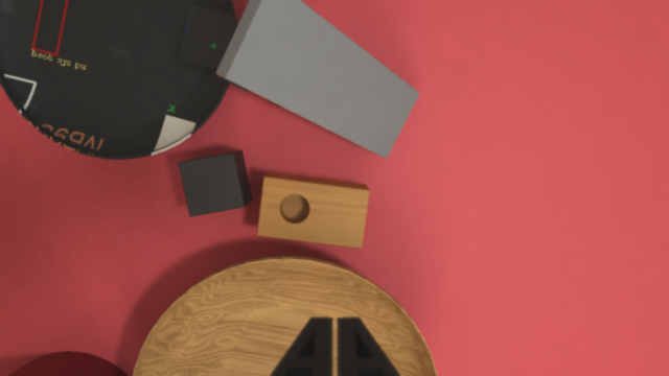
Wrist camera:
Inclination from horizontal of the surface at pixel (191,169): 0 deg
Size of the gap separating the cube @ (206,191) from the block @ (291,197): 1.0 cm
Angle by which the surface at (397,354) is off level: 38 deg
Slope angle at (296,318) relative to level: 0 deg
